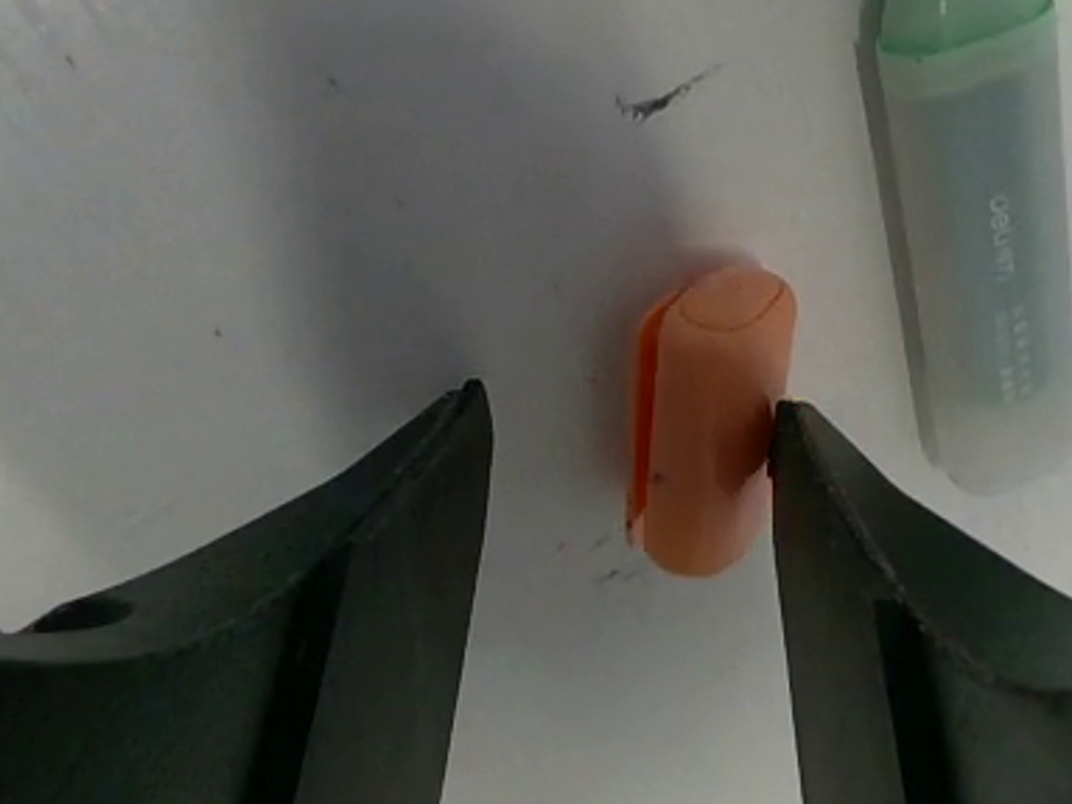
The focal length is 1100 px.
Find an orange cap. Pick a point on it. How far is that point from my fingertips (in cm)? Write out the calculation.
Where the fingertips would meet: pixel (629, 420), depth ~ 14.9 cm
Orange cap: pixel (703, 418), depth ~ 14.6 cm
Ahead = object depth - fingertip depth = 14.6 - 14.9 = -0.3 cm
Right of the fingertips ~ 1.0 cm
Down from the fingertips ~ -0.1 cm
Distance = sqrt(ahead**2 + right**2 + down**2) = sqrt((-0.3)**2 + 1.0**2 + (-0.1)**2) = 1.0 cm
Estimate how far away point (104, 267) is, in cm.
13.0
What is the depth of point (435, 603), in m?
0.115
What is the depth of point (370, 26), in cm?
12.6
